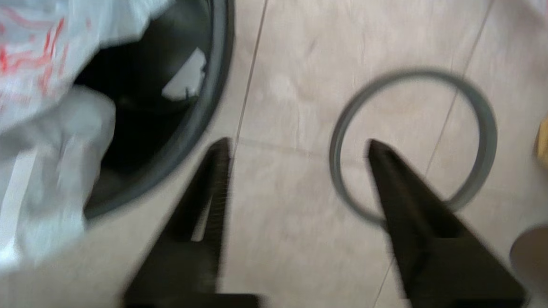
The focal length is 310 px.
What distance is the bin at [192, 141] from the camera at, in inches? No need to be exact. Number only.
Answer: 8
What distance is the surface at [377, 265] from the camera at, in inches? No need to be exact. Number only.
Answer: 21
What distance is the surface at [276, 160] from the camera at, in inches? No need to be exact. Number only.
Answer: 18
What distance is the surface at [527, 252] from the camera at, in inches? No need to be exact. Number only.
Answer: 20
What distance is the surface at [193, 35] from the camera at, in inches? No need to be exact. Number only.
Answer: 15
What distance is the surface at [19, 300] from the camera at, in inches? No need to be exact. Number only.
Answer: 20
